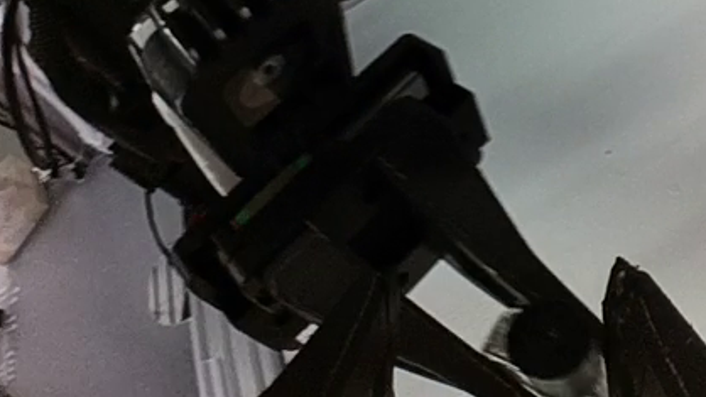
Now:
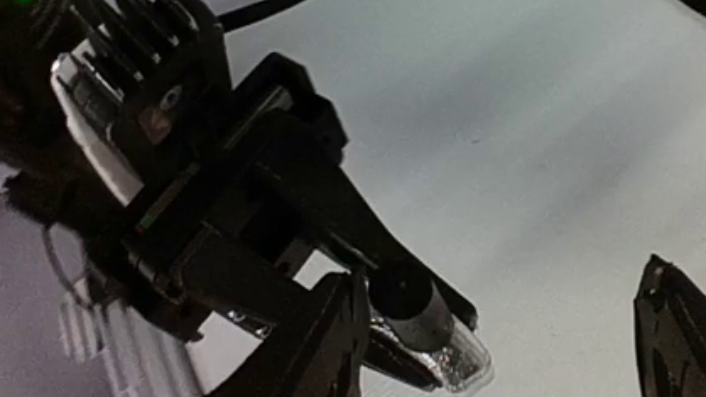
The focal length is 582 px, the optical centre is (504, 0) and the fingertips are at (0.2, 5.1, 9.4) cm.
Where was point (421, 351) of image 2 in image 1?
out of view
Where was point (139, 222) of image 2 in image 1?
[234, 217]
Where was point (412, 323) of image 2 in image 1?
[561, 382]
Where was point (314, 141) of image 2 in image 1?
[450, 137]
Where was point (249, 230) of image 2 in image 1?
[364, 234]
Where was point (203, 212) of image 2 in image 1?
[310, 210]
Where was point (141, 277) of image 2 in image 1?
[230, 279]
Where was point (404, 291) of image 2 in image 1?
[553, 341]
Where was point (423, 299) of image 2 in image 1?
[575, 351]
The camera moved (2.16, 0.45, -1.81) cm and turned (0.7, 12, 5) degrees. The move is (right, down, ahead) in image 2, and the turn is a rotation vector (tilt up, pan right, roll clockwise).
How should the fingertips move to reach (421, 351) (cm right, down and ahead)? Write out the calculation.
Match in image 1: out of view, so can't triangulate
Estimated depth ≈ 13.0 cm
Right of the camera ≈ -2.1 cm
Down from the camera ≈ 9.0 cm
Offset = (right, down, depth) - fingertips = (-2.1, 9.0, 13.0) - (0.2, 5.1, 9.4) = (-2.3, 3.9, 3.6) cm
Between the fingers? no
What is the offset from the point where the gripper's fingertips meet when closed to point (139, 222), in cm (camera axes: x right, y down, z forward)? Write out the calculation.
Match in image 1: (234, 217)
Lens distortion: too large to triangulate
Estimated depth ≈ 14.4 cm
Right of the camera ≈ -11.1 cm
Down from the camera ≈ 6.7 cm
Offset = (right, down, depth) - fingertips = (-11.1, 6.7, 14.4) - (0.2, 5.1, 9.4) = (-11.3, 1.6, 5.0) cm
Between the fingers? no
